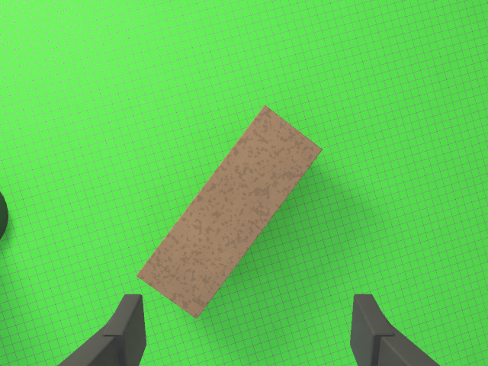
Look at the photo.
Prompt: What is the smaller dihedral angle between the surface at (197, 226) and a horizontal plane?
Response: approx. 0 deg

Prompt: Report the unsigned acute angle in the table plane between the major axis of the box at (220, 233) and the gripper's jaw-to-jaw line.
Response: approx. 53 deg

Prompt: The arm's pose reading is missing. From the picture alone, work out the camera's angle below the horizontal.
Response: approx. 85 deg

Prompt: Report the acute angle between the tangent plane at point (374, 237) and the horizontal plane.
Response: approx. 0 deg

